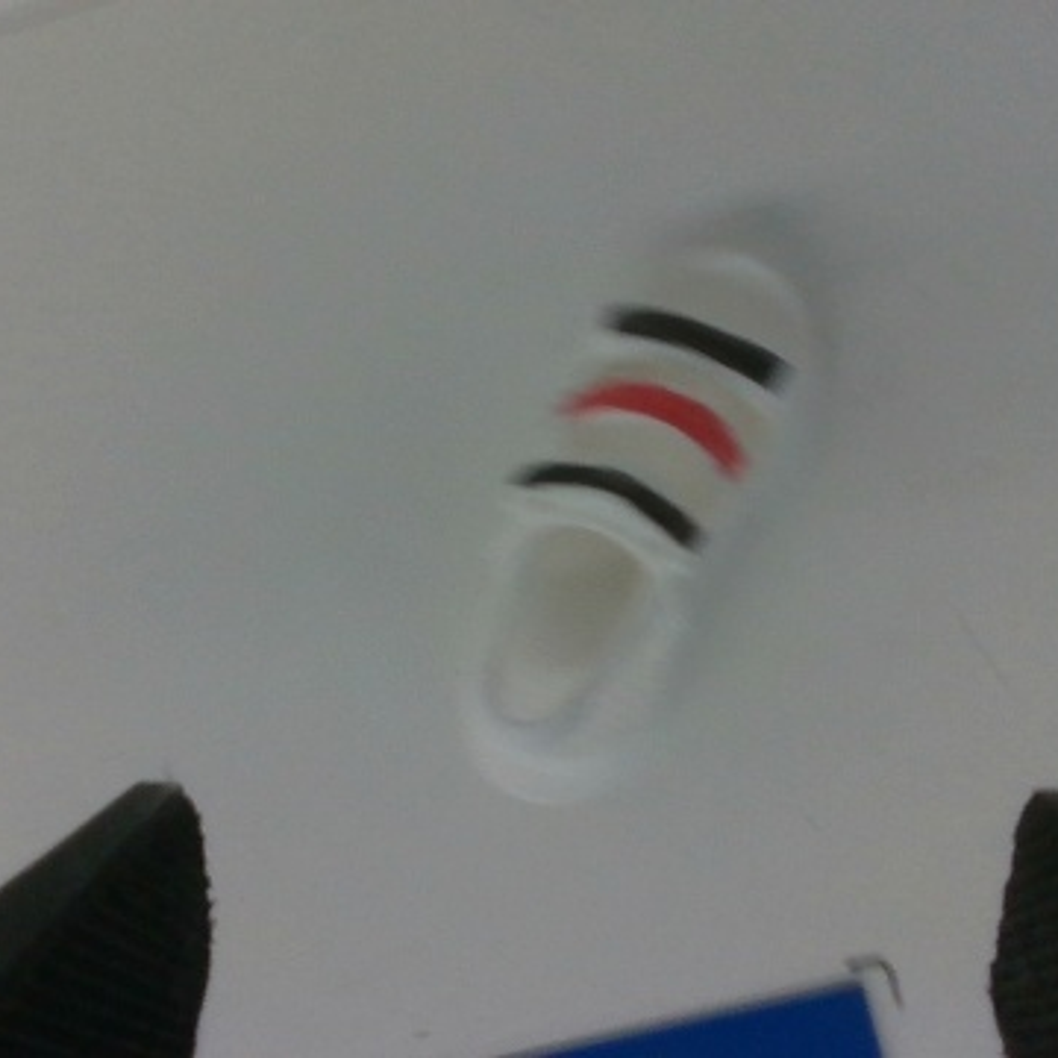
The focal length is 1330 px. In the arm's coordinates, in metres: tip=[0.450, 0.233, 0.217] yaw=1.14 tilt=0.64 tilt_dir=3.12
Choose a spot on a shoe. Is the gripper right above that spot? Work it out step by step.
Shoe: pixel (621, 565)
Where the gripper would land: (793, 858)
Error right in the image ≈ -0.033 m
Error up in the image ≈ 0.062 m
Image right, in the arm's axes = (cos(yaw), sin(yaw)) = (cos(1.14), sin(1.14)) = (0.418, 0.909)
Image up, in the arm's axes = (-sin(yaw), cos(yaw)) = (-0.909, 0.418)
Move = error right · image right + error up · image up = -0.033 · (0.418, 0.909) + 0.062 · (-0.909, 0.418) = (-0.070, -0.004) m
New position = tip + move = (0.450, 0.233) + (-0.070, -0.004) = (0.380, 0.229) m
Distance to move = √((-0.070)² + (-0.004)²) = 0.070 m
Lined up (within 0.02 m)? 0.070 ≥ 0.02, so no
